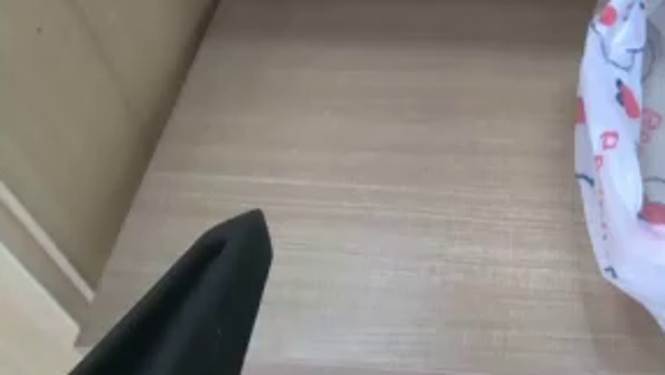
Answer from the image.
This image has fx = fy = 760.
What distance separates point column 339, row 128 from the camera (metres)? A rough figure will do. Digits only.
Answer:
0.55
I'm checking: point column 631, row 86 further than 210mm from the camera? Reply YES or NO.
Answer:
YES
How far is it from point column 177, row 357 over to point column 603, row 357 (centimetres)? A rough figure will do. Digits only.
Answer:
36
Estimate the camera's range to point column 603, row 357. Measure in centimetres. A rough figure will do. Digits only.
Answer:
41
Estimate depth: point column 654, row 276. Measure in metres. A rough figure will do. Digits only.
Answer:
0.36
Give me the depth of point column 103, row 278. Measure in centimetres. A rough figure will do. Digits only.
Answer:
51
